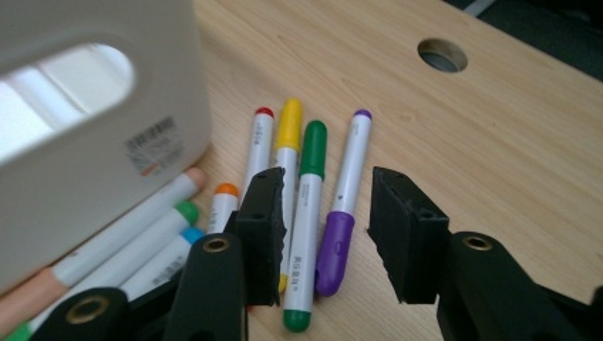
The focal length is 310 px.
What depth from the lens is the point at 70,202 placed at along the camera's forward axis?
134mm

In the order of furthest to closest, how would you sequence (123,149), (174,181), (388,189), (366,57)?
(366,57) → (174,181) → (123,149) → (388,189)

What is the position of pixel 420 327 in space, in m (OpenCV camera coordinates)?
(0.066, 0.087, 0.170)

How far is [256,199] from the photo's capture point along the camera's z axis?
0.271 ft

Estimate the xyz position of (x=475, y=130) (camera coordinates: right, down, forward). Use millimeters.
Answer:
(142, -34, 248)

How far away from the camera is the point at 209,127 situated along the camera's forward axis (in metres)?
0.186

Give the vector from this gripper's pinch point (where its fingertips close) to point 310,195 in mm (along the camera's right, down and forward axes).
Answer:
(-3, 6, 74)

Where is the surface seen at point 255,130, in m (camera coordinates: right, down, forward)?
(-0.030, -0.028, 0.208)

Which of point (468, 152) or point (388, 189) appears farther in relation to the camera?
point (468, 152)

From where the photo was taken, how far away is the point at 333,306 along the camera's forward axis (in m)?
0.171

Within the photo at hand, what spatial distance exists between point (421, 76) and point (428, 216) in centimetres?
23.6

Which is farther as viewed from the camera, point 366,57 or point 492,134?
point 366,57

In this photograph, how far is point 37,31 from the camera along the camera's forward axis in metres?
0.084

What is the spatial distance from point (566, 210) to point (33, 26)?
0.992ft

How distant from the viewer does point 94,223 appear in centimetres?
15.6

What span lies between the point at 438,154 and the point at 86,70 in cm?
25.7

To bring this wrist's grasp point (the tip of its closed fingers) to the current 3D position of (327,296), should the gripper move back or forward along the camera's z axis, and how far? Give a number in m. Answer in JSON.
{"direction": "forward", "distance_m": 0.053}

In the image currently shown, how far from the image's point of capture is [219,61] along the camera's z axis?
256 mm

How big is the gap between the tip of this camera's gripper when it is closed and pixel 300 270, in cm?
6.8

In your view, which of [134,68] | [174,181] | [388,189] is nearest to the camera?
[388,189]

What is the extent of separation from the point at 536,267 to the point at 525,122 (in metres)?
0.127

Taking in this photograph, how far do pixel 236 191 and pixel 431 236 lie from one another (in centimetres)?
13.4

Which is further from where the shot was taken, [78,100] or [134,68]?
[78,100]

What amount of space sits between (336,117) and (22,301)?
211mm

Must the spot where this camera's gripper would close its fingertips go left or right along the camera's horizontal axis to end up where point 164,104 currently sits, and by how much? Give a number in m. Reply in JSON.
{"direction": "left", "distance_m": 0.070}

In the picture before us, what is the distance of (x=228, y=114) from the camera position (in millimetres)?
229

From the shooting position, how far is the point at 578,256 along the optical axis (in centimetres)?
20.1
